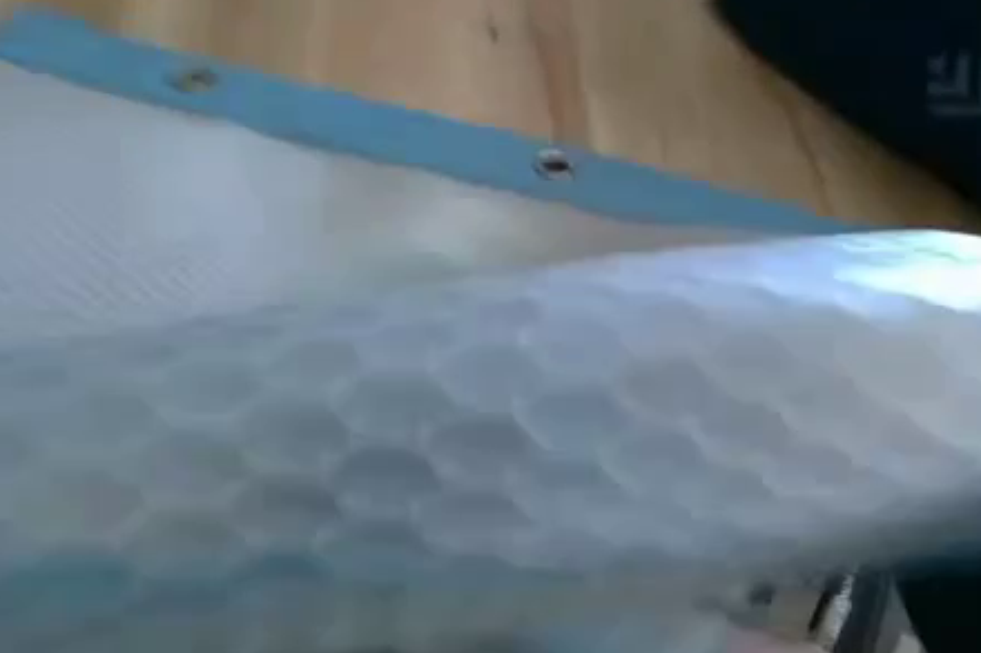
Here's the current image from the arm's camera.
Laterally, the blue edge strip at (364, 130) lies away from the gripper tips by 0.076 m to the left.
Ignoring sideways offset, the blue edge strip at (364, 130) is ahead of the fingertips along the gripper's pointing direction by 0.130 m.
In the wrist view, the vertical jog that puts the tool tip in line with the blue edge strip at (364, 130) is 0.052 m up.
